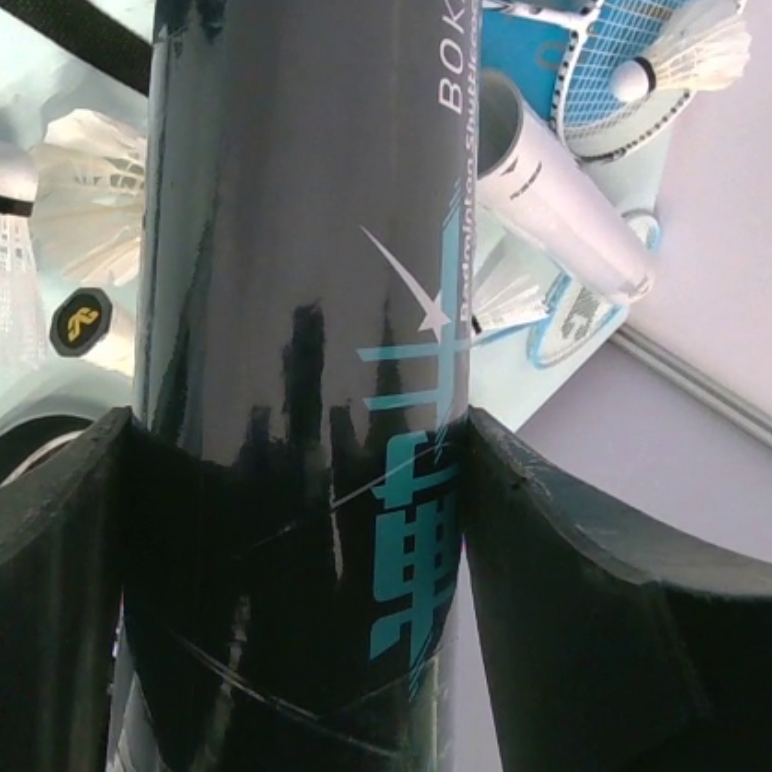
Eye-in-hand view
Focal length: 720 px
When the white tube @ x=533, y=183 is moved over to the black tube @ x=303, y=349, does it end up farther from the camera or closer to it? closer
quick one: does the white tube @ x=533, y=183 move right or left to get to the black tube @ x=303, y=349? left
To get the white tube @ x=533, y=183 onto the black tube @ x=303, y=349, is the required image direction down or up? down
